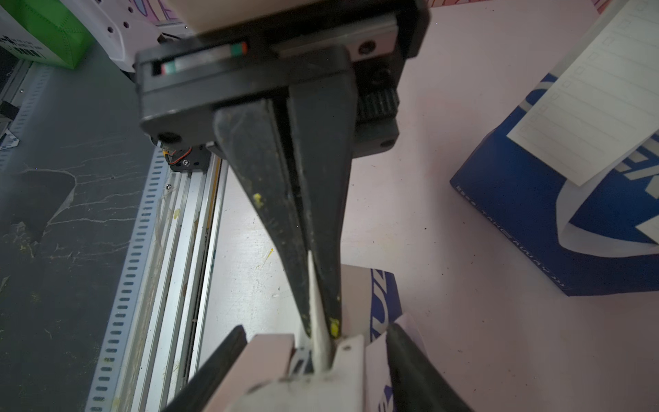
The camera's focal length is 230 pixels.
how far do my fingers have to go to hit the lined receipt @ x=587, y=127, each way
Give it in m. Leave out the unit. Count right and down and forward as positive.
+0.222, -0.056, +0.138

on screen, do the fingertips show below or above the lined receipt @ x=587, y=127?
below

